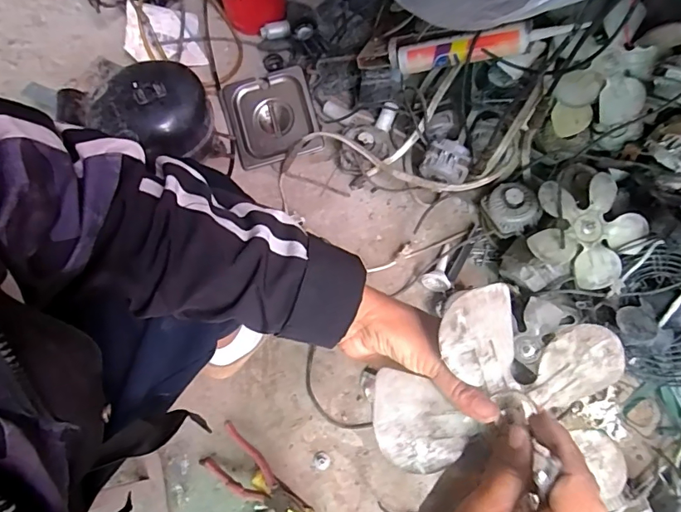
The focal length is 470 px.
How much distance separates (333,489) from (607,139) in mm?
749

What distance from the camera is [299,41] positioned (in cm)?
89.2

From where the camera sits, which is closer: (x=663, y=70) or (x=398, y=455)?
(x=398, y=455)

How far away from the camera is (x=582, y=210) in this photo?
75.4 cm

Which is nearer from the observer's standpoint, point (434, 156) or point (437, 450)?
point (437, 450)

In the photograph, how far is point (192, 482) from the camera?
0.738m

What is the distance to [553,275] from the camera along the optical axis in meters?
0.752

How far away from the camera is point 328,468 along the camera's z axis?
762 millimetres

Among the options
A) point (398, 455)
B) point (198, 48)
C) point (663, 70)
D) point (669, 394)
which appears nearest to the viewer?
point (398, 455)

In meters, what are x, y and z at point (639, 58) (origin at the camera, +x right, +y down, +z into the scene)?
(0.458, -0.303, 0.727)

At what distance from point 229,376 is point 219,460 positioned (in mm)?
131

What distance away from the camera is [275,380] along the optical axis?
2.591 feet

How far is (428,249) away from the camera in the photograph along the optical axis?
85.0 cm

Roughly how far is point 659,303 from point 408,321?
1.988 feet

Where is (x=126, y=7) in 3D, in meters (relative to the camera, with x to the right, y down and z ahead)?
(-0.387, -0.448, 0.861)

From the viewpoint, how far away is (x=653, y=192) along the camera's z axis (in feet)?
2.449

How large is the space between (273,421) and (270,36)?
71.7cm

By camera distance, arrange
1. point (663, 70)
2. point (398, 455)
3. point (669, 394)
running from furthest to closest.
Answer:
point (669, 394) > point (663, 70) > point (398, 455)

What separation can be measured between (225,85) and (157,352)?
65.2cm

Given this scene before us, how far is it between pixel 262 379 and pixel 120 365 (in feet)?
1.375

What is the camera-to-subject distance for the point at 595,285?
74.6cm

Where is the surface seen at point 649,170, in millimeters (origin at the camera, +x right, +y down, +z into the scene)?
(520, -143, 795)
